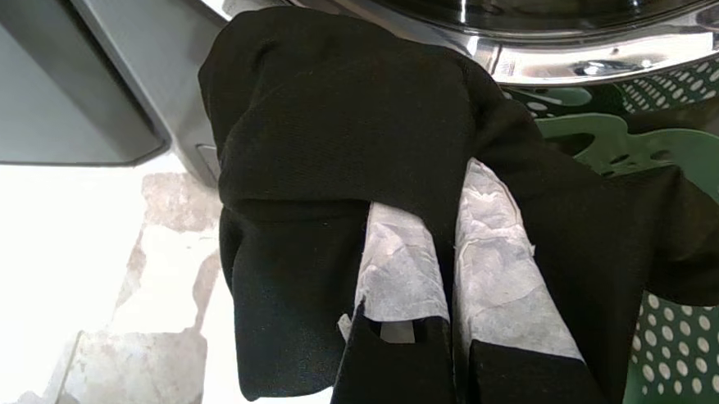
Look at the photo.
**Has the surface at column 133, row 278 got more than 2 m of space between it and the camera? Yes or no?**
No.

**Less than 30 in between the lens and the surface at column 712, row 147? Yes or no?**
Yes.

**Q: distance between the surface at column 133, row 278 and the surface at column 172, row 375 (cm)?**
Roughly 14 cm.

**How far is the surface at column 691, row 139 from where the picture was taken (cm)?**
Somewhere near 43 cm.

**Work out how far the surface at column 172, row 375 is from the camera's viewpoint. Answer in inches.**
Roughly 25 in.

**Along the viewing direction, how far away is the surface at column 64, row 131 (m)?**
The depth is 0.66 m.

